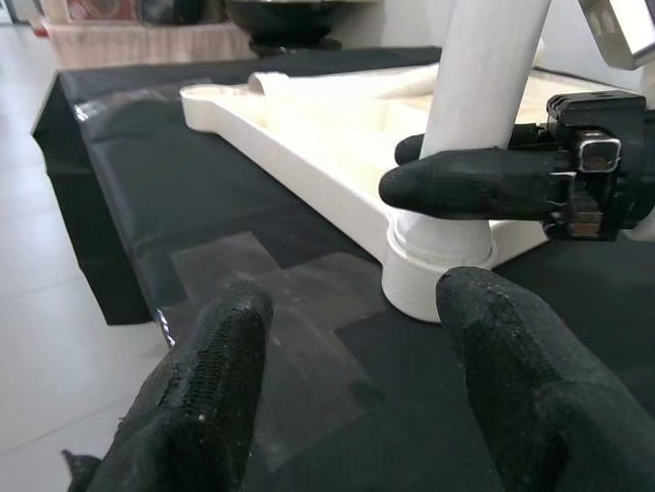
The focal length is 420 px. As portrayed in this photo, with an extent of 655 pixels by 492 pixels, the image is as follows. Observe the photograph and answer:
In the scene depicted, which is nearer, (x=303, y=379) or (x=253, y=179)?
(x=303, y=379)

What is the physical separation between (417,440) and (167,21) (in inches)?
47.47

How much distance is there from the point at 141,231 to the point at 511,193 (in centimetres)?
23.5

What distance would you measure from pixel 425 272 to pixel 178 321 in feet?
0.425

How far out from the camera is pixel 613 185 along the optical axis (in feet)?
0.478

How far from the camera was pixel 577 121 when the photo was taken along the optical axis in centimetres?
14.9

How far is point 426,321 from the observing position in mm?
225

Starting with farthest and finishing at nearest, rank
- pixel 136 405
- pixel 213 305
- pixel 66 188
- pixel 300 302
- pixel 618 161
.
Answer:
pixel 66 188
pixel 300 302
pixel 618 161
pixel 213 305
pixel 136 405

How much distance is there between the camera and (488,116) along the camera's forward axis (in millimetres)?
161

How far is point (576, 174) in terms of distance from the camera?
14.7 cm

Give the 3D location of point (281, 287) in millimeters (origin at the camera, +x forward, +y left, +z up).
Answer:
(243, 28, -25)

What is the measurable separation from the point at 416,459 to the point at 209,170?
277 mm

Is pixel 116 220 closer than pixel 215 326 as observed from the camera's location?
No

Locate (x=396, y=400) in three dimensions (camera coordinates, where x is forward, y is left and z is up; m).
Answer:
(0.185, -0.029, -0.069)

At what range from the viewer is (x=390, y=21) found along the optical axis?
1.018 m

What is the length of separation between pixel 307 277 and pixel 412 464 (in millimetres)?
121

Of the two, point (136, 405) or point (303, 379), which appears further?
point (303, 379)

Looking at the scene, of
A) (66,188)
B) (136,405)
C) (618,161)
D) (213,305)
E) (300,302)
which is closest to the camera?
(136,405)

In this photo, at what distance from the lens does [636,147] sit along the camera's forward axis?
0.141 meters

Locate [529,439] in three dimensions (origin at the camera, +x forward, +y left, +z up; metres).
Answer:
(0.064, -0.031, -0.030)

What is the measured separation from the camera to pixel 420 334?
0.217m

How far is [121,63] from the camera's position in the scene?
1.057 meters

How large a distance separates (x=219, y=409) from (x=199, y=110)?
38.9cm
